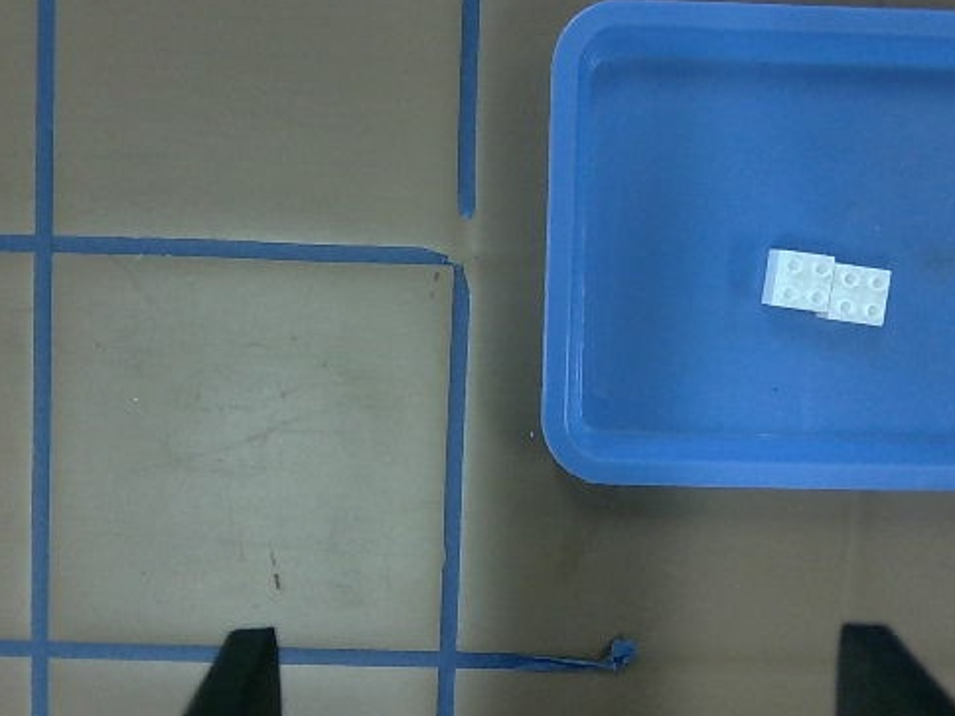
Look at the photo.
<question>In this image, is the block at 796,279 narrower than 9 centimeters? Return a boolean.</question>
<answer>true</answer>
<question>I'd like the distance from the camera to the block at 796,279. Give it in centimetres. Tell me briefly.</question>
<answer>Depth: 51.8 centimeters.</answer>
